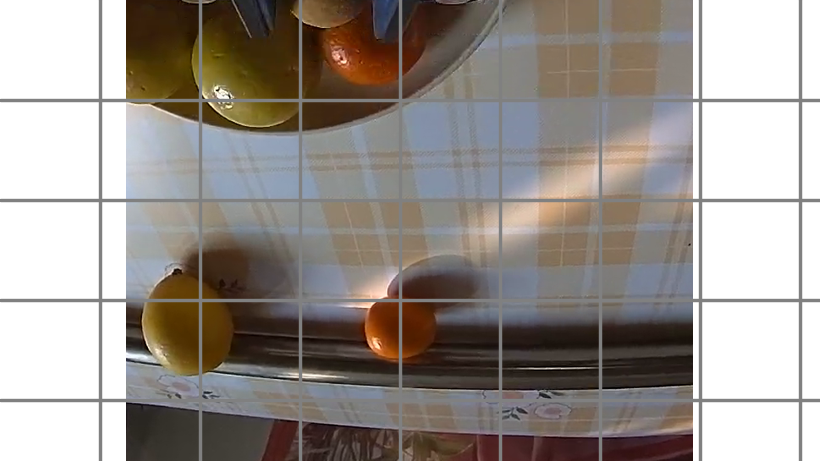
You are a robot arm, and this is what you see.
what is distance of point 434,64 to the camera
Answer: around 8.4 inches
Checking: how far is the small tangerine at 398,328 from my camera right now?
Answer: around 13.2 inches
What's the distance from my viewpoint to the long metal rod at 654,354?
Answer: around 13.6 inches
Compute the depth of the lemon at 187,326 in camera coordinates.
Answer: around 13.4 inches
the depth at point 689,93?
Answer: around 9.3 inches
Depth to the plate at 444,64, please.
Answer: around 8.3 inches
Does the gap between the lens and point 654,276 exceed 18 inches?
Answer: no
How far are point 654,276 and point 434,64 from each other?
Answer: around 7.0 inches
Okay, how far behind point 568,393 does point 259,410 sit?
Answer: around 3.5 inches
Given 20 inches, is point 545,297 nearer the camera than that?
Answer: yes
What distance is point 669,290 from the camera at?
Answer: around 12.8 inches
